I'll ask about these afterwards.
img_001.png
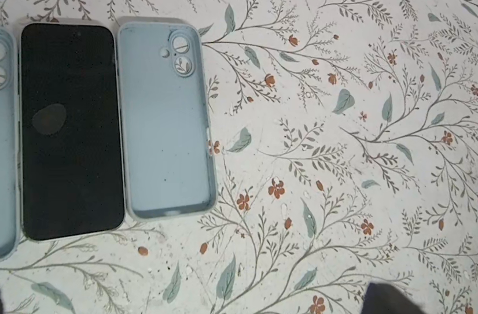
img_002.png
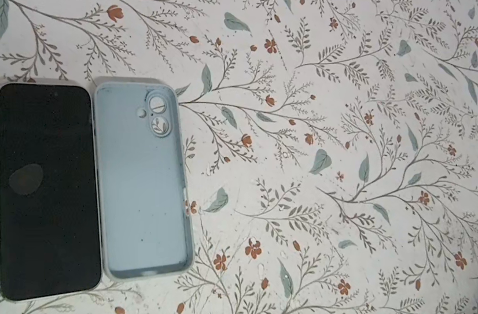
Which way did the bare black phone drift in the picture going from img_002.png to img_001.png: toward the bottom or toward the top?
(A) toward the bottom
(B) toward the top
(B)
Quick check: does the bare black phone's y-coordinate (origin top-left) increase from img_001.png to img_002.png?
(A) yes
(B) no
(A)
